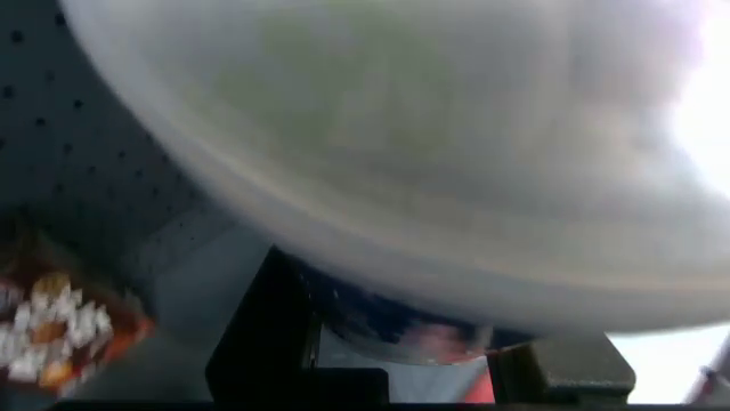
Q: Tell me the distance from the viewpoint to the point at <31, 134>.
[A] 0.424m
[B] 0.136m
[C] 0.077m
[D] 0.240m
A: D
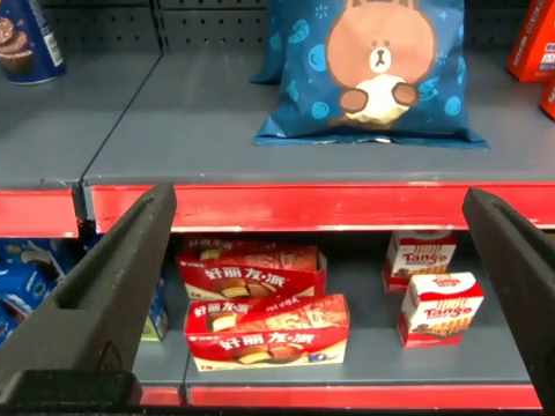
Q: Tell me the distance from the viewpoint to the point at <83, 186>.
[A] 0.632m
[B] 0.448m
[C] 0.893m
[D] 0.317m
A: D
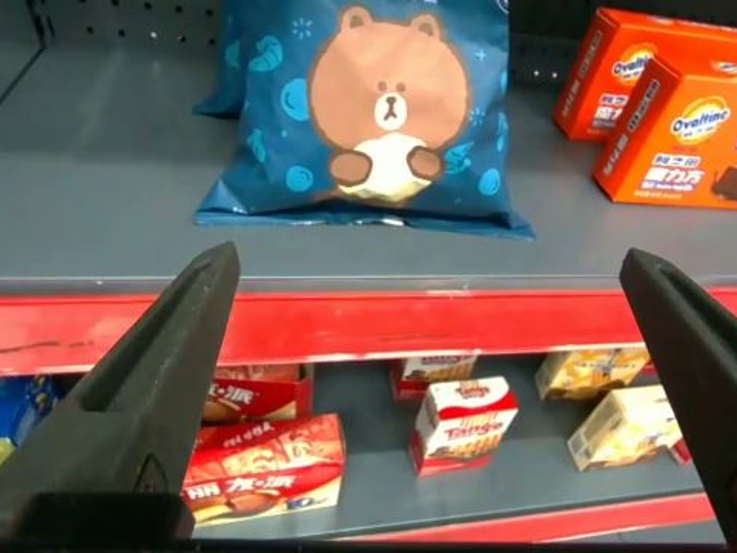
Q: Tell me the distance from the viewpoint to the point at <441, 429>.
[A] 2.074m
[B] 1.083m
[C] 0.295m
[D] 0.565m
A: D
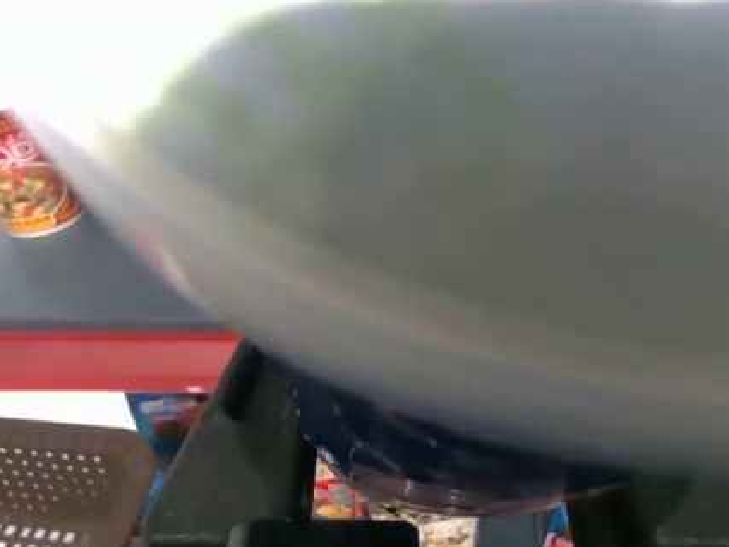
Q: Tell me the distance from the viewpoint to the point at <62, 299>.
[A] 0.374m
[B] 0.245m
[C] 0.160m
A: A
